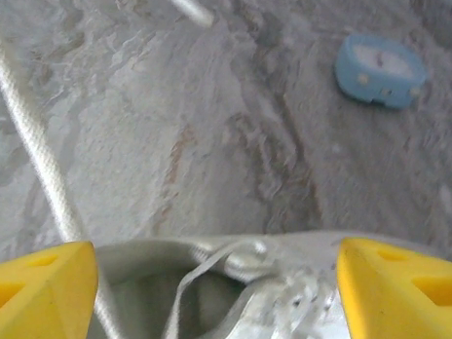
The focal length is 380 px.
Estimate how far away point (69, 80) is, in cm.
40.6
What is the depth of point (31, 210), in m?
0.304
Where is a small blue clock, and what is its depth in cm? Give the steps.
Location: (378, 70)
Edge pixels: (337, 57), (421, 85)
Span in the image = √((421 − 337)² + (85 − 57)²) = 89 px
Physical span ≈ 9.5 cm
Distance from the camera = focal length × physical span ÷ span in the image = 380 × 9.5 ÷ 89 = 40.6 cm
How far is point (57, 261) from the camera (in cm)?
7.9
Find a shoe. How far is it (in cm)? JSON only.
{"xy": [233, 291], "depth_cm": 20.2}
